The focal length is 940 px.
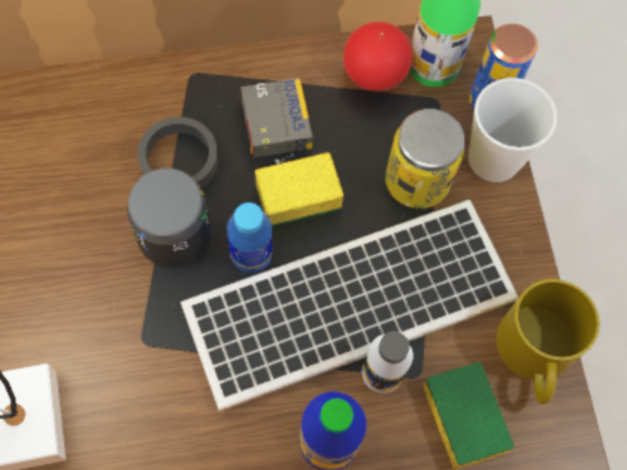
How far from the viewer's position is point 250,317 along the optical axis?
3.456 feet

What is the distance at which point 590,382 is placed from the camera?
6.496 ft

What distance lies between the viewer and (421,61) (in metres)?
1.153

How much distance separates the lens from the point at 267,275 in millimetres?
1072

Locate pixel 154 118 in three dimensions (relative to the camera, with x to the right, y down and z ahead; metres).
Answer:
(-0.197, -0.144, 1.160)

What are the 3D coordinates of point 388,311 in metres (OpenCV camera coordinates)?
(0.084, 0.085, 1.059)

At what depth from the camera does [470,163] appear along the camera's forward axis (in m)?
1.143

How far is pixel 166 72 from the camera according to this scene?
46.68 inches

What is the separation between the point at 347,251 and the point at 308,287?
63 mm

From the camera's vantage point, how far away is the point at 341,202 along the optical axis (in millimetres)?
1099

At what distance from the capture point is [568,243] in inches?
82.43

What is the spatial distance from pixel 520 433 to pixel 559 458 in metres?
0.047

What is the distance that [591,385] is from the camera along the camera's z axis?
197.8 cm

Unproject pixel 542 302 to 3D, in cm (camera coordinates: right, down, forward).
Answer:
(25.5, 7.5, 106.5)
